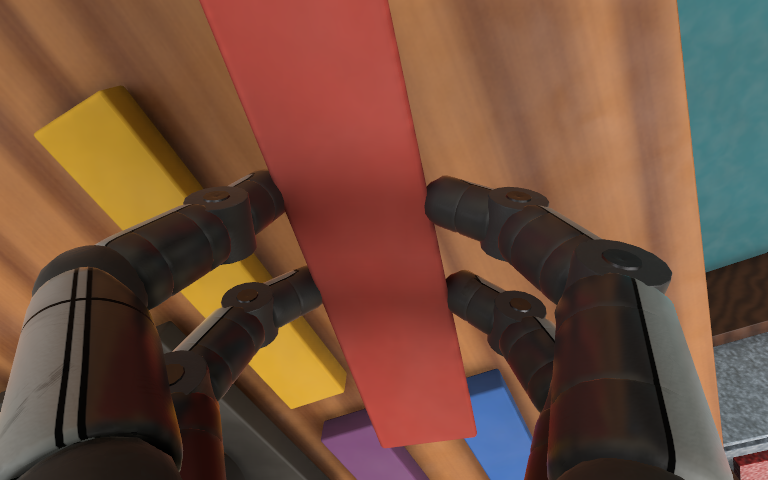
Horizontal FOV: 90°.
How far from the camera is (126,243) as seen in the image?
8.0 centimetres

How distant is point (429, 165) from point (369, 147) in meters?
0.10

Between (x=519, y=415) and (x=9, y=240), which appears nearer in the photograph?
(x=9, y=240)

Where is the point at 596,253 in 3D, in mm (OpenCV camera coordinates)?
(44, 3, 80)

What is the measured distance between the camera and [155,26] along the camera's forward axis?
0.17 m

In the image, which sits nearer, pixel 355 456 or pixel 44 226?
pixel 44 226

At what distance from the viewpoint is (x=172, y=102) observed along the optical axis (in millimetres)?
189

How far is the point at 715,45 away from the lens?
87.7cm

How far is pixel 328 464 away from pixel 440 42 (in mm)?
341

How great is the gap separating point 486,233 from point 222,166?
154mm

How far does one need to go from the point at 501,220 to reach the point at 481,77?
0.11m

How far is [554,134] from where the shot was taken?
193 mm

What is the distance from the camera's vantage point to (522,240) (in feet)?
0.31

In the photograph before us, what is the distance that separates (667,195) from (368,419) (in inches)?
9.54

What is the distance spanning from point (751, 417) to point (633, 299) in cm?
120.7

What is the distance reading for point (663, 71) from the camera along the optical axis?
177 millimetres

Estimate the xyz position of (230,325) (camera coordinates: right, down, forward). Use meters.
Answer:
(-0.045, 0.025, 0.113)

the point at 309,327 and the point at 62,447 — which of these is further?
the point at 309,327

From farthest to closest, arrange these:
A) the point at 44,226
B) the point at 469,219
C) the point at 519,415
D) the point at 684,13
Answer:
the point at 684,13, the point at 519,415, the point at 44,226, the point at 469,219

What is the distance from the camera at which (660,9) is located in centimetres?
16.5

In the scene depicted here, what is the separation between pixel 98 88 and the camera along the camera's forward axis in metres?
0.19

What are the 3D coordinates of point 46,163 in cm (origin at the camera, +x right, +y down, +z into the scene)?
(-17.9, -4.1, 20.6)

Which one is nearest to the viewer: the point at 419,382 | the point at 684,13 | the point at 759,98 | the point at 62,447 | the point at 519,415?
the point at 62,447
